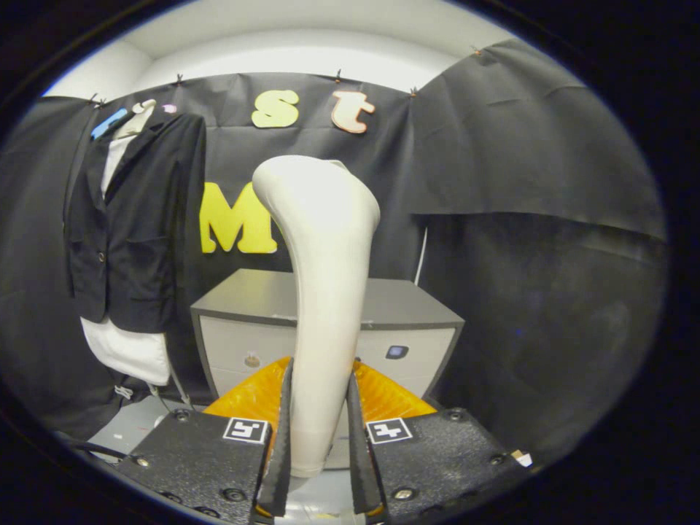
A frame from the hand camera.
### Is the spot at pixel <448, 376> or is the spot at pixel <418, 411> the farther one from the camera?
spot at pixel <448, 376>

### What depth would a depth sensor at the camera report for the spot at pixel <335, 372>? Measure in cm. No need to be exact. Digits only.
11

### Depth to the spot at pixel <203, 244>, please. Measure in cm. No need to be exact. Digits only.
77

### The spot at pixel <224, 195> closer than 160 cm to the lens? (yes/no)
Yes.

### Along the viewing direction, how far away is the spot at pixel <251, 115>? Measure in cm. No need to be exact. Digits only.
73

